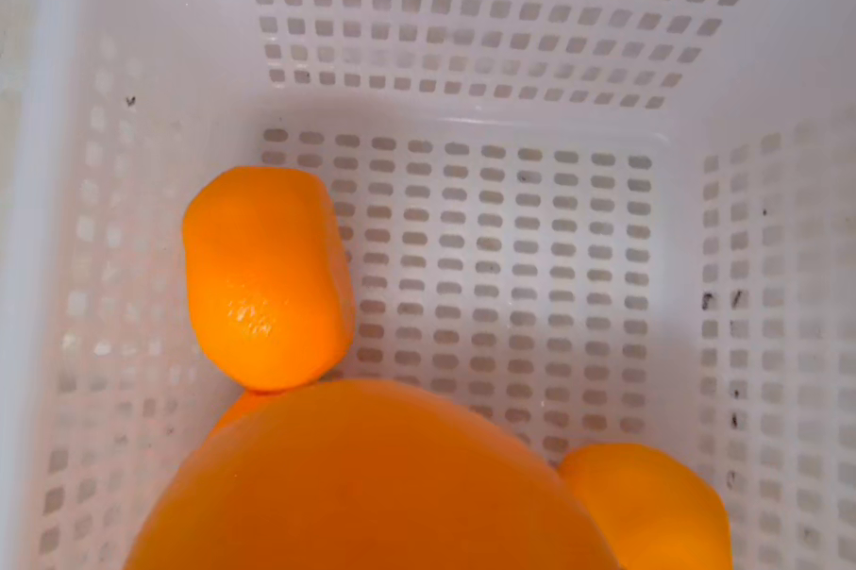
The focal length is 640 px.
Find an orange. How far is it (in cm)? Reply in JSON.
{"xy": [268, 281], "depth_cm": 20.8}
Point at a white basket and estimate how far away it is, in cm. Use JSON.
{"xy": [621, 76], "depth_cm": 25.8}
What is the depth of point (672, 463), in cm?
21.6
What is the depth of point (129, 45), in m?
0.205
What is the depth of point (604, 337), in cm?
27.9
